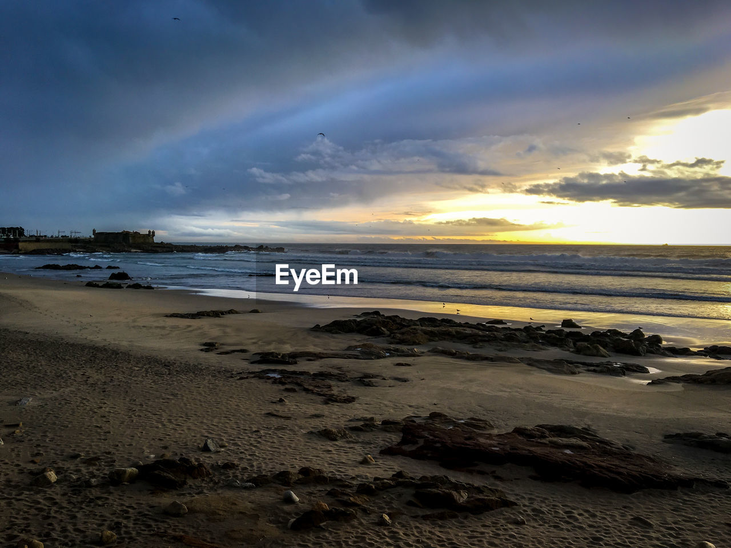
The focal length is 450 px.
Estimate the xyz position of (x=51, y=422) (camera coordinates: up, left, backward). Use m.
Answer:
(-1.62, 3.41, -4.91)

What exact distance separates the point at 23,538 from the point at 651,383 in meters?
8.71

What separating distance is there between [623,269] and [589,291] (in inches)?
693

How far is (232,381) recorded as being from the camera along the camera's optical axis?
23.3ft

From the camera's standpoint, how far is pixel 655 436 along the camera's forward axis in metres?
5.29

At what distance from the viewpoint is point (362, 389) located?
23.1ft

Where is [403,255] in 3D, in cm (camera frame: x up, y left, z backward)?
(284, -582, -6906)

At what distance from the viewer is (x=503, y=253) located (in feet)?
260

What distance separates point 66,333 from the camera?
34.1ft

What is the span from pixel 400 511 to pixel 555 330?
10.2m

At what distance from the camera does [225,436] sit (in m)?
4.75

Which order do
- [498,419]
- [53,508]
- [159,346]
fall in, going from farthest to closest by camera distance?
[159,346]
[498,419]
[53,508]

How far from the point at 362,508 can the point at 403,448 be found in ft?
4.09

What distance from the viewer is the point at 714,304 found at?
19.4 m

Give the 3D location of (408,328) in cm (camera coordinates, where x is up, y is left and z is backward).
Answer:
(-144, -112, -1191)

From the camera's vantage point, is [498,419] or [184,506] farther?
[498,419]

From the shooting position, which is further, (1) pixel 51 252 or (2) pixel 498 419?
(1) pixel 51 252

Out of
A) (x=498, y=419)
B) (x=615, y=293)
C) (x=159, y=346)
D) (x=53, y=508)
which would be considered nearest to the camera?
(x=53, y=508)

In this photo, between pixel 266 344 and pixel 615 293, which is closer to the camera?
pixel 266 344

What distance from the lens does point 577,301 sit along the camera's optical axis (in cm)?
2056

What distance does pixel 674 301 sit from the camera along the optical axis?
66.7 feet

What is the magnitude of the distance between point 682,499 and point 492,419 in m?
2.19

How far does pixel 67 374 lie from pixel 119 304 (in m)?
10.5
